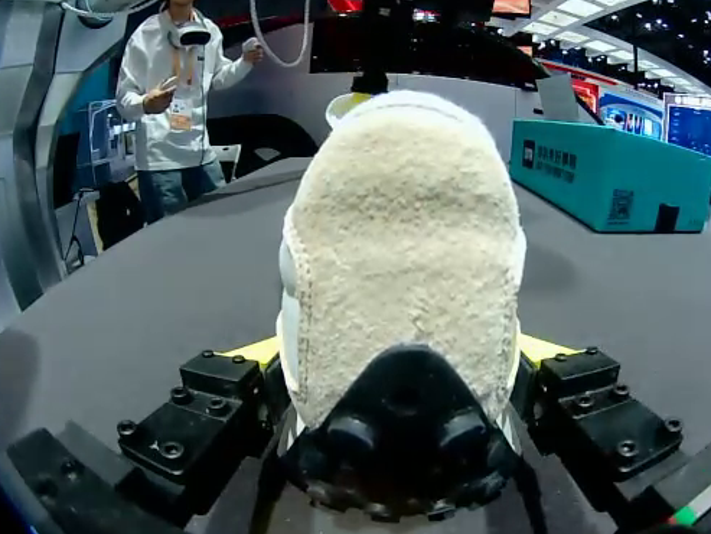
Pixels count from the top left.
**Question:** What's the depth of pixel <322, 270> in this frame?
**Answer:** About 0.074 m

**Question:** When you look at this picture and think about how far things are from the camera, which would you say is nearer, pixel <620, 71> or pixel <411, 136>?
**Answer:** Pixel <411, 136>

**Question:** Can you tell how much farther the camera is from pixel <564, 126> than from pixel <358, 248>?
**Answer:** About 0.279 m

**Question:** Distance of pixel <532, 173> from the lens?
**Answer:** About 0.490 m

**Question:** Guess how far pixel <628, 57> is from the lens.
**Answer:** About 3.064 m

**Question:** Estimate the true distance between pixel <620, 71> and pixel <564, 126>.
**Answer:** About 6.479 m

